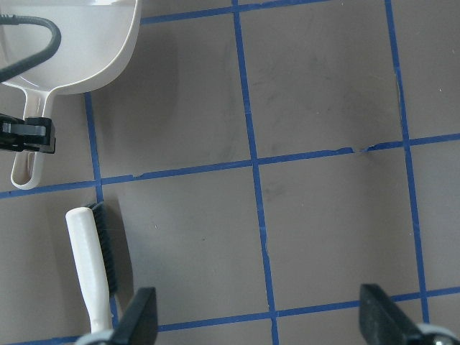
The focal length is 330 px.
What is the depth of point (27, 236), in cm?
51.6
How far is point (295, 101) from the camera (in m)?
0.515
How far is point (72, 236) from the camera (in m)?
0.462
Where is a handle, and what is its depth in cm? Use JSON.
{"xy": [85, 244], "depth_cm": 46.1}
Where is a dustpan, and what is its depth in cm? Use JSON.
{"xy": [99, 29], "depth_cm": 50.9}
